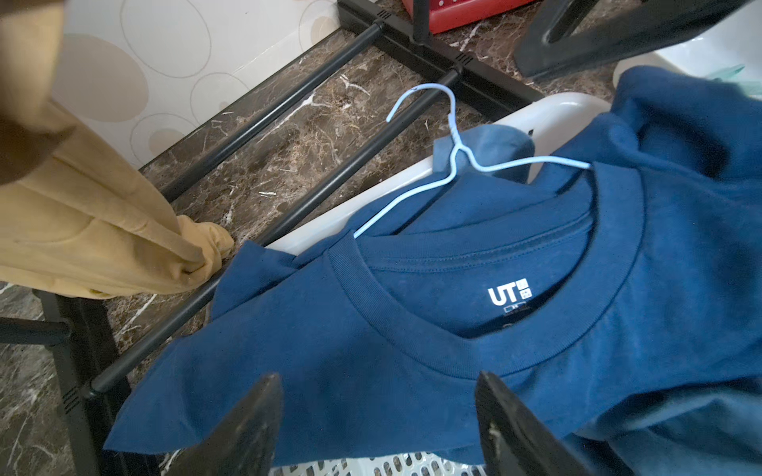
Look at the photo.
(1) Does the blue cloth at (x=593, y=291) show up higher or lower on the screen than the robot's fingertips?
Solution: The blue cloth at (x=593, y=291) is higher in the 2D image.
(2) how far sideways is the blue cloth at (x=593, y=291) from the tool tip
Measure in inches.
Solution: About 5 in to the right.
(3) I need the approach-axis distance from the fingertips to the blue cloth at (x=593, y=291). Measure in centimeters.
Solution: 5 cm forward.
